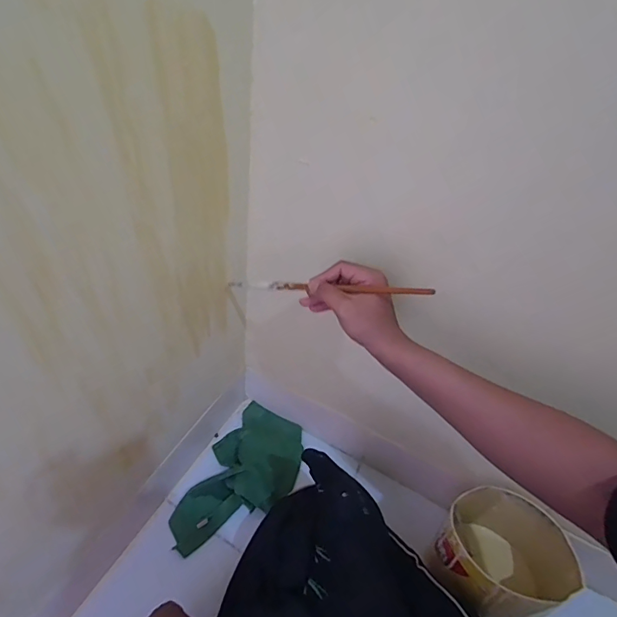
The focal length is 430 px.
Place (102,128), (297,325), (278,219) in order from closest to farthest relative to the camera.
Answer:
(102,128) < (278,219) < (297,325)

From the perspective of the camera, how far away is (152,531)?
2.177ft

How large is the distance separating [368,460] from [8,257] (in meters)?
0.673

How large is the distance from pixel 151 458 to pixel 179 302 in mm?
250

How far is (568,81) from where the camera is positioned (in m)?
0.388

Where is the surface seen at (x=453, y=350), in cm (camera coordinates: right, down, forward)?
(18.7, 5.5, 58.9)

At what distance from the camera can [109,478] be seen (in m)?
0.530

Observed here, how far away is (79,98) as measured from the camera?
31.6 cm

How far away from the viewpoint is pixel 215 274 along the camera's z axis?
615 mm

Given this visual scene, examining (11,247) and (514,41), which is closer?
(11,247)

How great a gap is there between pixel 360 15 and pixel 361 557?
23.60 inches

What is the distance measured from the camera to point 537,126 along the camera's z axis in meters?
0.429

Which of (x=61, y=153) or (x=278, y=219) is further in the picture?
(x=278, y=219)

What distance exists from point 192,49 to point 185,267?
0.239 m

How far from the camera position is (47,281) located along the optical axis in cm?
35.0

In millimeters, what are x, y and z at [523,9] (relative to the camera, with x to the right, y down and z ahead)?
(176, -249, 383)

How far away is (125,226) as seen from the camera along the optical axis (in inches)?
16.10

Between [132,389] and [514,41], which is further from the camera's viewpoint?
[132,389]

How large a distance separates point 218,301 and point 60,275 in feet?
1.002

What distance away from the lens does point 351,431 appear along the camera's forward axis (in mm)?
795

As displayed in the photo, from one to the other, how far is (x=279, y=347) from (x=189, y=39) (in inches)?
19.55

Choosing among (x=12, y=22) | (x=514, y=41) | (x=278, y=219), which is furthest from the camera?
(x=278, y=219)

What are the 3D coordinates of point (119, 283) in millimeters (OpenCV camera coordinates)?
(-199, -26, 432)
